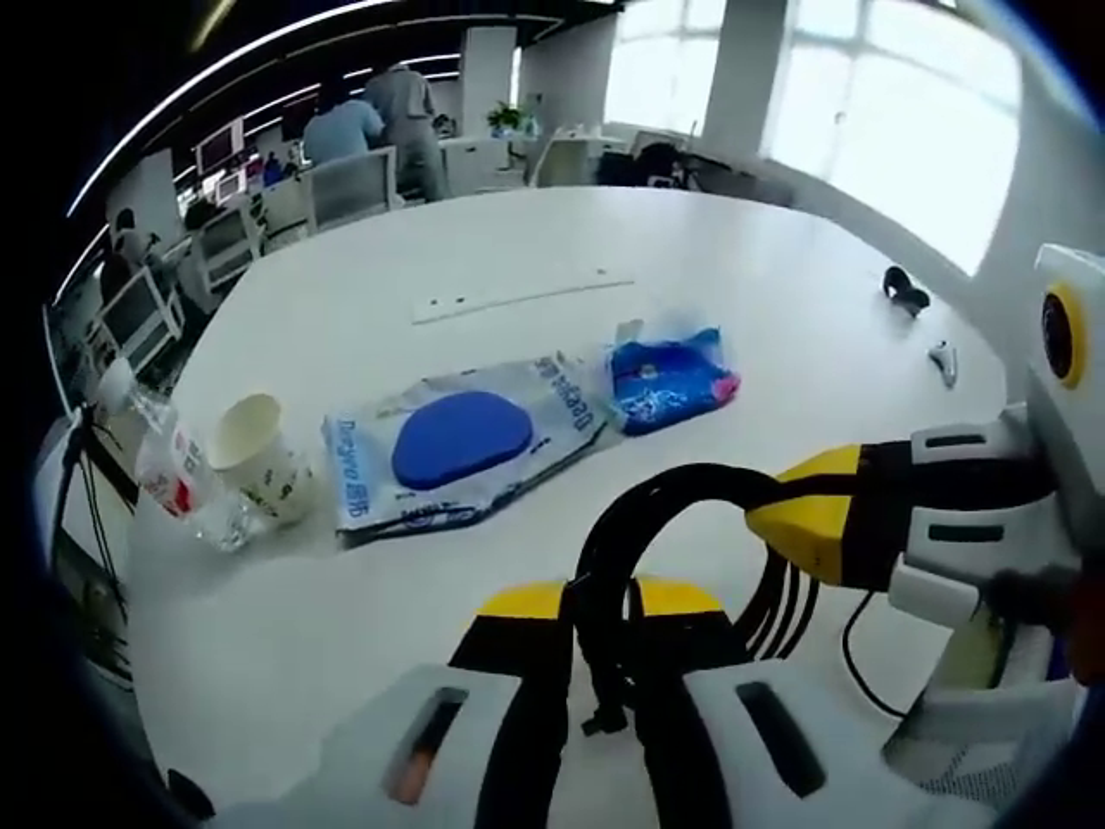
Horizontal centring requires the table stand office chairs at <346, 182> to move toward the right.
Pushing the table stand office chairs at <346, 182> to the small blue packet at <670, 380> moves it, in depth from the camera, closer
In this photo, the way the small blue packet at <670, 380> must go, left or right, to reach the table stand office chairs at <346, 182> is left.
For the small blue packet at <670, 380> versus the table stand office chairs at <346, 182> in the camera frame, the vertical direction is down.
